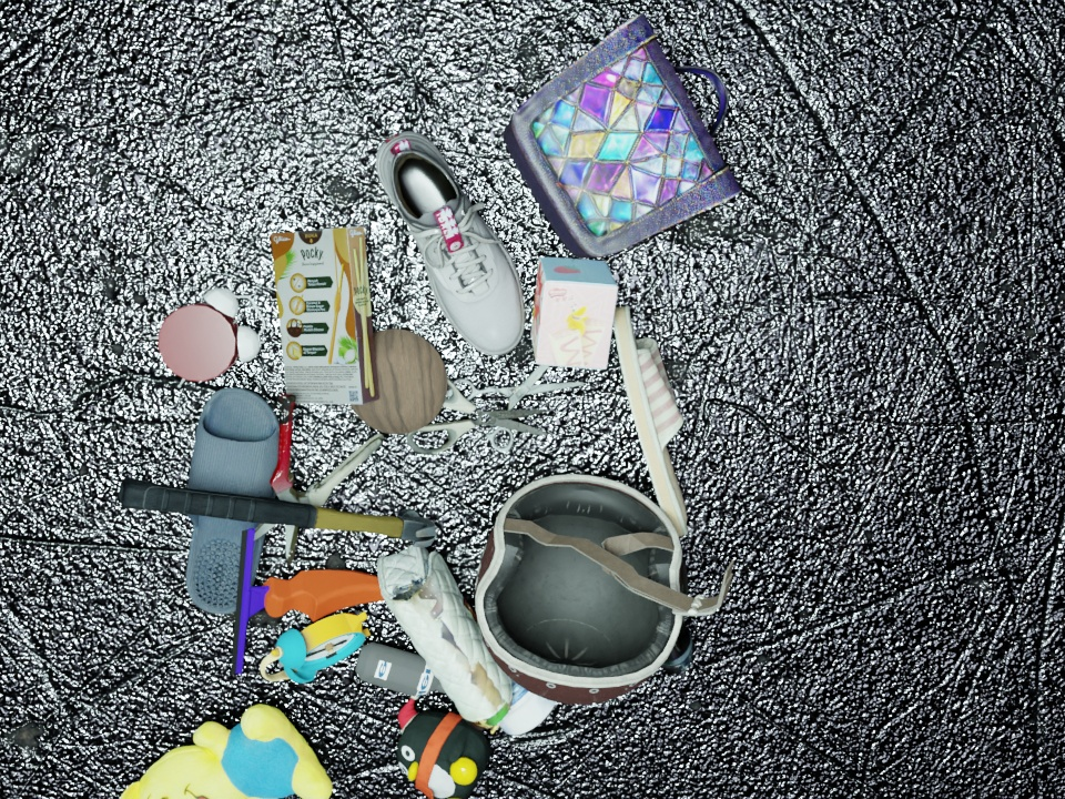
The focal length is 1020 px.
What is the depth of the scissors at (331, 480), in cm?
112.4
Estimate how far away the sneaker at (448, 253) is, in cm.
107.2
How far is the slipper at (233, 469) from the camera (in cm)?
113.0
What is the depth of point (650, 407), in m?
1.091
